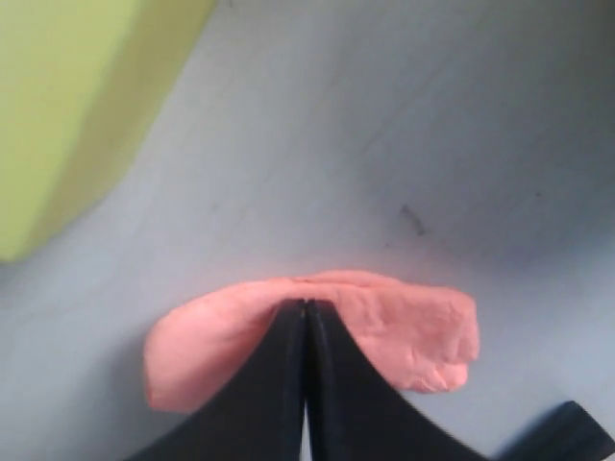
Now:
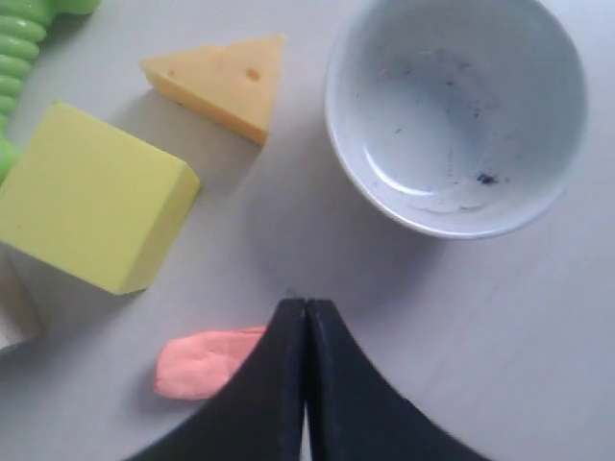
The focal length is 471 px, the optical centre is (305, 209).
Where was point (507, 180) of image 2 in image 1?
out of view
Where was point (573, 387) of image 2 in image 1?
out of view
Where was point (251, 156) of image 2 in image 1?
out of view
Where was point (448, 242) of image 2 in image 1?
out of view
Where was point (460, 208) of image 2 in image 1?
out of view
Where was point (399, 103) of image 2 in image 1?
out of view
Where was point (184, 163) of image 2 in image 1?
out of view
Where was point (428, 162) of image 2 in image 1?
out of view
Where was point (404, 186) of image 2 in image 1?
out of view
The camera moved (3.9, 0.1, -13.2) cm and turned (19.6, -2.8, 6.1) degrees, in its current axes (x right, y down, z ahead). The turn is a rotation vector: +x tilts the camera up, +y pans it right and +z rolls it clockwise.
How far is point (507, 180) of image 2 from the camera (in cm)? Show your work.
In image 1: out of view, so can't triangulate
Depth ≈ 24.7 cm
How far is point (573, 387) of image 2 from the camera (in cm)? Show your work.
In image 1: out of view, so can't triangulate
Depth ≈ 26.5 cm
